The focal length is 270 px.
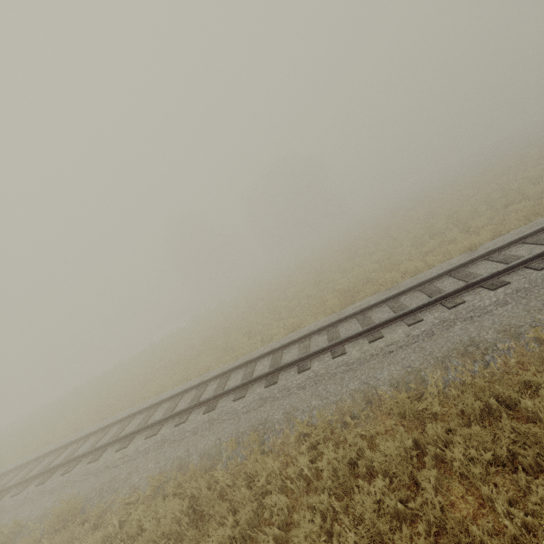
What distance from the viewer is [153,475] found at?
7.10m

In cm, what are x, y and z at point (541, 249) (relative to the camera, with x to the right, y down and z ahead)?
(731, -61, 739)

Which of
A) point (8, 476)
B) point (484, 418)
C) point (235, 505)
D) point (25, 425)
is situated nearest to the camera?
point (484, 418)

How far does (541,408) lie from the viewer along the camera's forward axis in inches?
154

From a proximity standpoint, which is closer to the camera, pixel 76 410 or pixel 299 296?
pixel 299 296

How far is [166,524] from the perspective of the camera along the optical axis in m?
5.33

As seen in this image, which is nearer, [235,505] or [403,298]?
[235,505]

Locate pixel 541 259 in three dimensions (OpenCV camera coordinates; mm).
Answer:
(6759, -309, 6812)

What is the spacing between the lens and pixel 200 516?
5734mm

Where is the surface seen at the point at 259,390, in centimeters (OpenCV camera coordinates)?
(-36, 347, 795)

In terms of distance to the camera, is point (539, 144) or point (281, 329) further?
point (539, 144)

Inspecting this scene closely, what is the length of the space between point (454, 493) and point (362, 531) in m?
1.43

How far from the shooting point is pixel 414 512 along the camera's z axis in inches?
151

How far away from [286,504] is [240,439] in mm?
2278

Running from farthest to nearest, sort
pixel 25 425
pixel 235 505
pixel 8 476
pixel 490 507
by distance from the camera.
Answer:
1. pixel 25 425
2. pixel 8 476
3. pixel 235 505
4. pixel 490 507

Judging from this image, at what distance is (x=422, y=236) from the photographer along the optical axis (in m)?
15.6

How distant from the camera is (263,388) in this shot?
26.0ft

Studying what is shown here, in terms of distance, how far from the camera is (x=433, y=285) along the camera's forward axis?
8508 mm

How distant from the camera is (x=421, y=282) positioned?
28.8 ft
